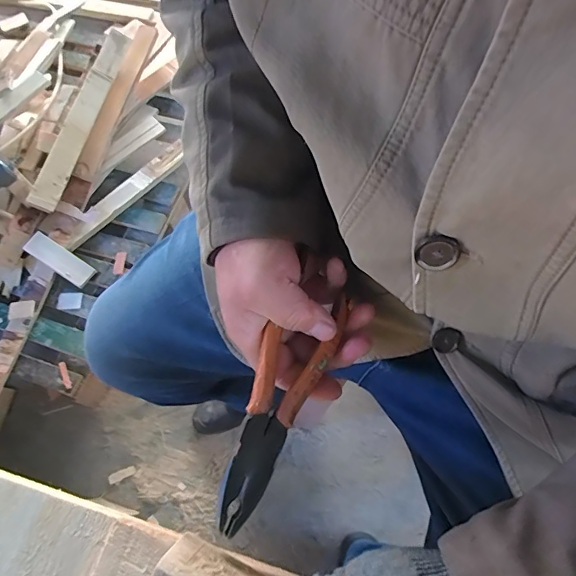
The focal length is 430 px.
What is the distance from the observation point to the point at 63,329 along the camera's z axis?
0.882 m

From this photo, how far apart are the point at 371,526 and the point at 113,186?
0.907 metres

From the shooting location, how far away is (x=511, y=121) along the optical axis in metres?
0.158

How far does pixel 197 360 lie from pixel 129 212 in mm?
616

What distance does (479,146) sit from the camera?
16.9 centimetres

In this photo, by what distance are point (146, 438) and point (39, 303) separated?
0.359 metres

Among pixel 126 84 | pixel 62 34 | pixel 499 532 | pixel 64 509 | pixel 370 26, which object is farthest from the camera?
pixel 62 34

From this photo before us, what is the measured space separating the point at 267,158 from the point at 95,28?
4.323 feet

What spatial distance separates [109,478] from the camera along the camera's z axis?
876 millimetres

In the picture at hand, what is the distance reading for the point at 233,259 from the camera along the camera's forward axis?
0.291m

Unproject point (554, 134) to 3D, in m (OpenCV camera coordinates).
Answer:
(0.091, -0.052, 0.146)

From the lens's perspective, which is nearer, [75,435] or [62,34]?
[75,435]

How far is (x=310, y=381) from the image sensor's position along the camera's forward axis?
11.66 inches

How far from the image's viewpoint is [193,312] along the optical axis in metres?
0.470

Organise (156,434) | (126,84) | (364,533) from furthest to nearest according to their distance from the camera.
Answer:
(126,84) > (156,434) > (364,533)

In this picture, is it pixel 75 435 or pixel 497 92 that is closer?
pixel 497 92

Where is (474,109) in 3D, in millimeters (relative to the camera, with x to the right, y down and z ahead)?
(72, -69, 167)

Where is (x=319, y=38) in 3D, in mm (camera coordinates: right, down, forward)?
(15, -119, 206)

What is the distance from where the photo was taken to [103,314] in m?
0.511

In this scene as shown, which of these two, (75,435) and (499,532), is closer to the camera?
(499,532)

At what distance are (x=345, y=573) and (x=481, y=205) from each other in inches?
7.84

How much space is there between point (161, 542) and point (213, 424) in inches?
24.14

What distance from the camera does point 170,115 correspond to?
3.609ft
